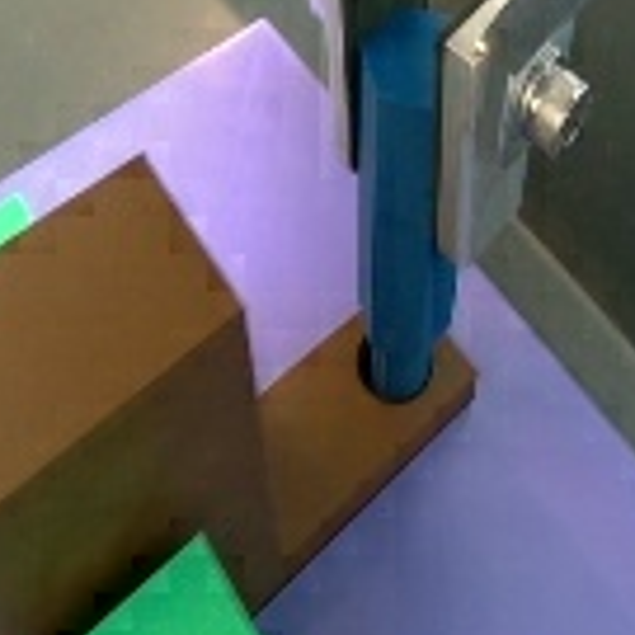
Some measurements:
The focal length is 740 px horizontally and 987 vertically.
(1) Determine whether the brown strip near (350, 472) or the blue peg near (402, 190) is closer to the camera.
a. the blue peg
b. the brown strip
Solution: a
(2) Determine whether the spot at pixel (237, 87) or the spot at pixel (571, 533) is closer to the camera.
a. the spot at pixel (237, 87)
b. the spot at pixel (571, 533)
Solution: b
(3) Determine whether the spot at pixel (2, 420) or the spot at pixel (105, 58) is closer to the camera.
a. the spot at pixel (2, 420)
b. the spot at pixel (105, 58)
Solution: a
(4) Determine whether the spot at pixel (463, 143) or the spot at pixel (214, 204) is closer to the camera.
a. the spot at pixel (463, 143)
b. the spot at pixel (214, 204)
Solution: a
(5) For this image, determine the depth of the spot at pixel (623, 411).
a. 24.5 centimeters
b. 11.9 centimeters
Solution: a
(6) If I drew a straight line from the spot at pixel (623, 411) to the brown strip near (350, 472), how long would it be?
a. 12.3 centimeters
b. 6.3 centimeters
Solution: a
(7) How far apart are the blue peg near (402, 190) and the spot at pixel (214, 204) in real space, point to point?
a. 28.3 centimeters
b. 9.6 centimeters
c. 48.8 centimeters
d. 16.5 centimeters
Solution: b
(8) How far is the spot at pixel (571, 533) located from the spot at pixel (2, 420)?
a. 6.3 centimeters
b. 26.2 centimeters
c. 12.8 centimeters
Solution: c
